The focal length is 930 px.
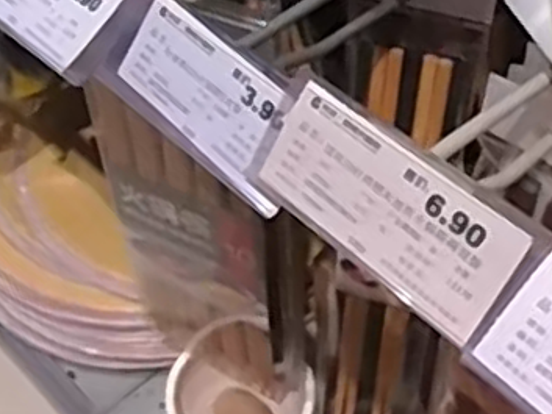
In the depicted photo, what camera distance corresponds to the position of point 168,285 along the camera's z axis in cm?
63.9

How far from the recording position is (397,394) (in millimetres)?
604

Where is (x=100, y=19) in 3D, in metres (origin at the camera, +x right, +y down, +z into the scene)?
(-0.072, -0.077, 0.372)

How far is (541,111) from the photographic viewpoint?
0.369m

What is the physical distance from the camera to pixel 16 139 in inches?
37.79

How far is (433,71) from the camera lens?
45.1 cm

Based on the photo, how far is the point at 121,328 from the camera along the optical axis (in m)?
0.810

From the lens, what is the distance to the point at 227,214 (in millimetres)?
544

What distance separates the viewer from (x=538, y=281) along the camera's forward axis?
26.8 centimetres

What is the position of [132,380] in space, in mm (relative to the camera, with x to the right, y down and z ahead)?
(-126, 148, 818)

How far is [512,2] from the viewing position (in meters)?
0.333

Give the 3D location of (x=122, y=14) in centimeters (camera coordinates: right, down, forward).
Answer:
(-6.2, -7.7, 36.3)

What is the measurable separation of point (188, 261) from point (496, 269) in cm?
35.3
